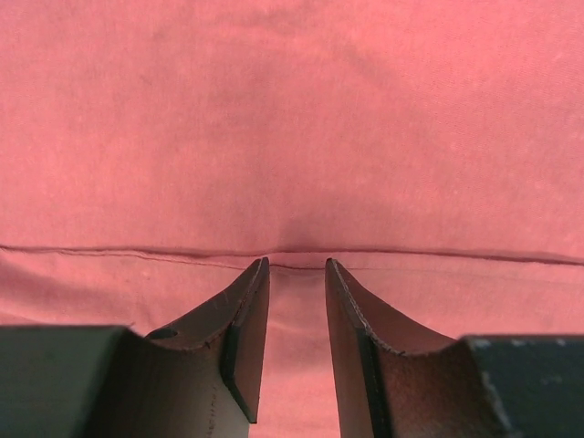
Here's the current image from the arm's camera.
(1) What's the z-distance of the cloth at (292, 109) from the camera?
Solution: The z-distance from the camera to the cloth at (292, 109) is 14.5cm.
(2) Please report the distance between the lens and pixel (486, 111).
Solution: Pixel (486, 111) is at a depth of 14.4cm.
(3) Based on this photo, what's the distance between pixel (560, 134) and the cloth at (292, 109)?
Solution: distance from pixel (560, 134) to the cloth at (292, 109) is roughly 11.1cm
